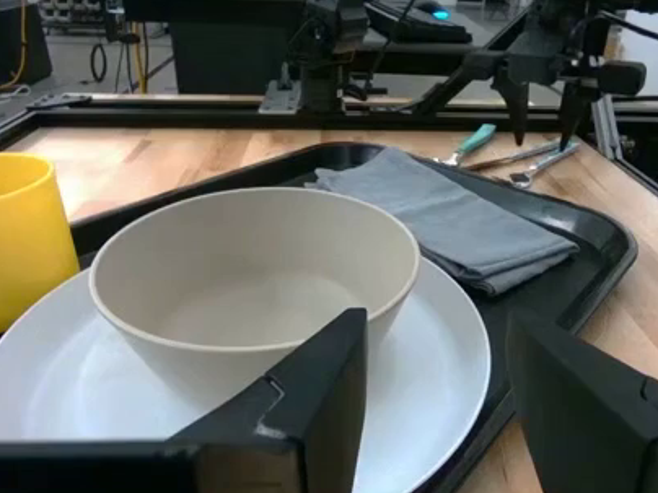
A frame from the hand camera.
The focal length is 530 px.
Query: Tell me how far into the scene the bowl seen at (256, 293) sits, measured from the camera. Give it in cm. Answer in a sentence.
Result: The camera depth at the bowl seen at (256, 293) is 36.0 centimetres.
Query: Measure how far point (298, 168) and the bowl seen at (256, 293) are from each other. Give it in cm. Answer in a sentence.
Result: Taking depth into account, point (298, 168) and the bowl seen at (256, 293) are 24.7 centimetres apart.
Query: how far away is point (298, 168) from the camera in this shot
Give it in cm. Answer in a sentence.
Result: Point (298, 168) has a depth from the camera of 57.7 centimetres.
Query: Say whether point (20, 417) is located less than 20 centimetres from the camera that shot this.
Result: no
Query: I wonder if point (497, 113) is further away from the camera than point (15, 244).
Result: yes
Query: Based on this photo, what's the distance between point (404, 20) and point (127, 209), in cm? Answer in a sentence.
Result: The distance from point (404, 20) to point (127, 209) is 77.3 centimetres.
